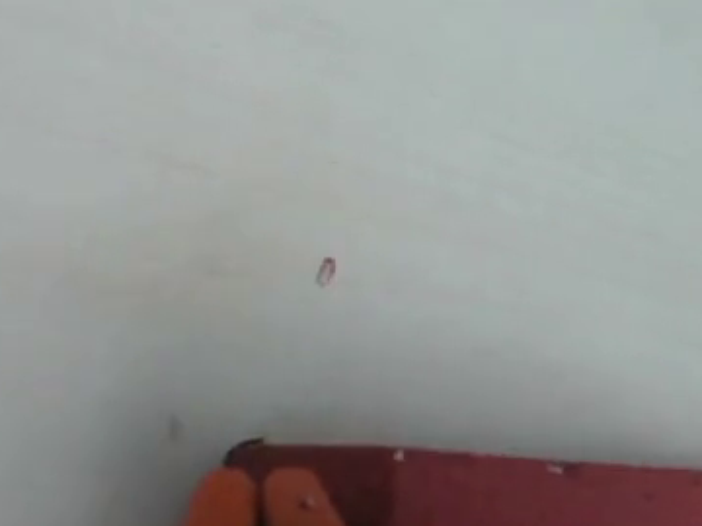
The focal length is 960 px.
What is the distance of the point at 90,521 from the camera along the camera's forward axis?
142mm

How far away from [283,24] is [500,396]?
0.082 metres

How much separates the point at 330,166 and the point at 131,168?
39 millimetres

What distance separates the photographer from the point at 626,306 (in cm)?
21.5

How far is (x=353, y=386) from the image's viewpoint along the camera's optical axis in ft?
0.565

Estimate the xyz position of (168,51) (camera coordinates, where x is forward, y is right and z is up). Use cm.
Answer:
(16.1, -3.1, 3.6)

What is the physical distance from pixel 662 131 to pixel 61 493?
0.519 feet

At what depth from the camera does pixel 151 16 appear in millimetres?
160

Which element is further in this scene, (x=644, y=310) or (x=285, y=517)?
(x=644, y=310)

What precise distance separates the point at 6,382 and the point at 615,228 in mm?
136

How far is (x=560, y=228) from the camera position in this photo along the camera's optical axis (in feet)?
0.680

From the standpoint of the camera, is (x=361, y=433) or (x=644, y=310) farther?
(x=644, y=310)

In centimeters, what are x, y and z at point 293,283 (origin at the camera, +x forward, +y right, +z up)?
(16.8, -1.0, -0.4)

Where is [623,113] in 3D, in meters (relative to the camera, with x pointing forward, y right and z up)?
(0.223, 0.060, 0.033)

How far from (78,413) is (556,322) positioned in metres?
0.103

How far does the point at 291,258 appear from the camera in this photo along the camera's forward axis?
0.554ft

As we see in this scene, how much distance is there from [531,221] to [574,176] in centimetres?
1.7

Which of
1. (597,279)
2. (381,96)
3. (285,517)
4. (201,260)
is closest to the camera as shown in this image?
(285,517)

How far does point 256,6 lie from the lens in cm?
17.2

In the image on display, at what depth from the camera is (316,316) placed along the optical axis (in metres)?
0.170

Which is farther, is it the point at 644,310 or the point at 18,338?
the point at 644,310

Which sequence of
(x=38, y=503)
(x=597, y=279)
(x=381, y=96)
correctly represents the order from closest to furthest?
1. (x=38, y=503)
2. (x=381, y=96)
3. (x=597, y=279)

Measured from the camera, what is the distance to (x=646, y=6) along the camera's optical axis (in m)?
0.233
